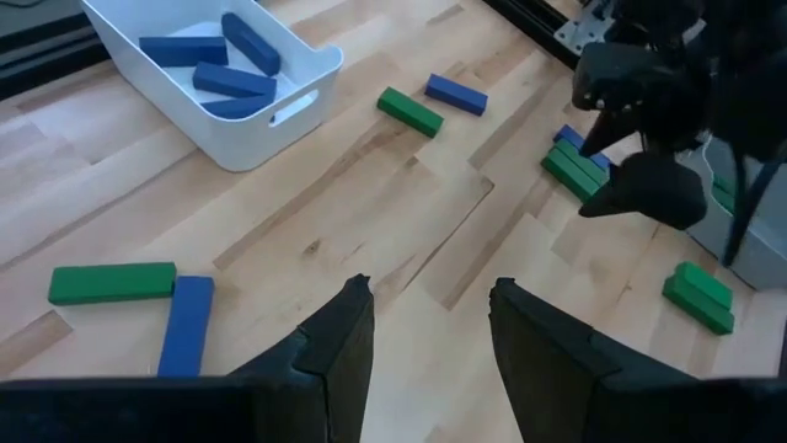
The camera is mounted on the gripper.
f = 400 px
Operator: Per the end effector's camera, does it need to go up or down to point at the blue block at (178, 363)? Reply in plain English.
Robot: Nudge it down.
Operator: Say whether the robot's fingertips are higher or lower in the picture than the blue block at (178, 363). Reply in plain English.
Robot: The robot's fingertips are higher in the picture.
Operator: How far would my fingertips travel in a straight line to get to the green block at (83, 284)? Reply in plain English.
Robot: Something like 28.5 cm.
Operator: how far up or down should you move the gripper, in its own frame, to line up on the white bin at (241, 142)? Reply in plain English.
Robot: Should be 0.9 cm up.
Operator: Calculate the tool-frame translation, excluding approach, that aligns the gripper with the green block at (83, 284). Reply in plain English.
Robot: Go 23.1 cm left and 7.8 cm down.
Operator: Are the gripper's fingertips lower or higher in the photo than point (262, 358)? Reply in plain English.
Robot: In the photo, the gripper's fingertips appear higher than point (262, 358).
